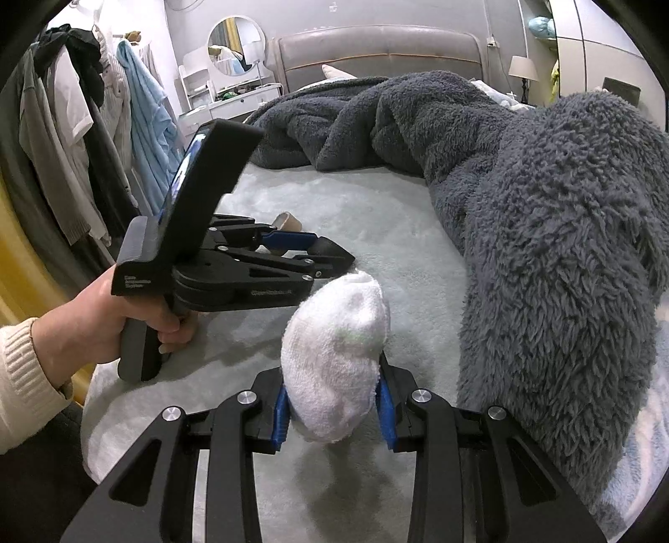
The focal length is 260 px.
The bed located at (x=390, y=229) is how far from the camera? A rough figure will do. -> Approximately 26 centimetres
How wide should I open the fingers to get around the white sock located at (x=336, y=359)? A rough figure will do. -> Approximately 4 centimetres
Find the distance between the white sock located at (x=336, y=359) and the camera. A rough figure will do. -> Approximately 8 centimetres
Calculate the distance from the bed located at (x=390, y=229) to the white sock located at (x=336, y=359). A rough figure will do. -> Approximately 21 centimetres
